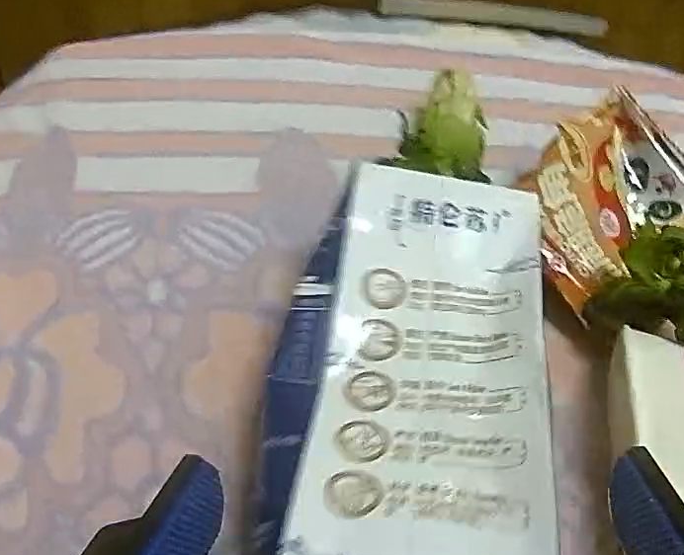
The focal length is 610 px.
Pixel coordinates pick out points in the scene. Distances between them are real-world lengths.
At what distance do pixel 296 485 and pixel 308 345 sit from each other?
3.6 centimetres

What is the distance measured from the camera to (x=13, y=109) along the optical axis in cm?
23.1

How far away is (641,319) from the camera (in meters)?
0.17

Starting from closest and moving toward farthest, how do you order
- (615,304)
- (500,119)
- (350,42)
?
(615,304) → (500,119) → (350,42)

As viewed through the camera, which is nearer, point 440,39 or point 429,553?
point 429,553

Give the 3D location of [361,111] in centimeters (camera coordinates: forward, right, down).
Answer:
(24.7, 0.7, -6.9)

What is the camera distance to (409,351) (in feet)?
0.46

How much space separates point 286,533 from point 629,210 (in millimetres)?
175

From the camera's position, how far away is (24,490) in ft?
0.45

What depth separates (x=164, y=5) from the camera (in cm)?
29.9

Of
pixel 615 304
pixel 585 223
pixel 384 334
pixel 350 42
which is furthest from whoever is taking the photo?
pixel 350 42

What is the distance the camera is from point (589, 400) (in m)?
0.17

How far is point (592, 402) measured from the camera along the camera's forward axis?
0.17m

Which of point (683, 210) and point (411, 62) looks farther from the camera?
point (411, 62)

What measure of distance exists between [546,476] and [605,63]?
0.27m

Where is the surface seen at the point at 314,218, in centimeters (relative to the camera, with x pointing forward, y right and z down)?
(20.6, -0.9, -2.0)

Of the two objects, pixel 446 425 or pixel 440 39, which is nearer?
pixel 446 425

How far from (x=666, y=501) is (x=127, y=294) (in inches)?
6.08

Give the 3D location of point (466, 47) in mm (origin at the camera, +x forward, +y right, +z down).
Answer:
(288, 60, -117)

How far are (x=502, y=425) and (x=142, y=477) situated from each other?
0.09 metres

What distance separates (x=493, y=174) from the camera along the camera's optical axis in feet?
0.77

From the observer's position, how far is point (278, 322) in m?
0.18

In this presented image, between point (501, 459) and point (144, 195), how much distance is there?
5.89 inches
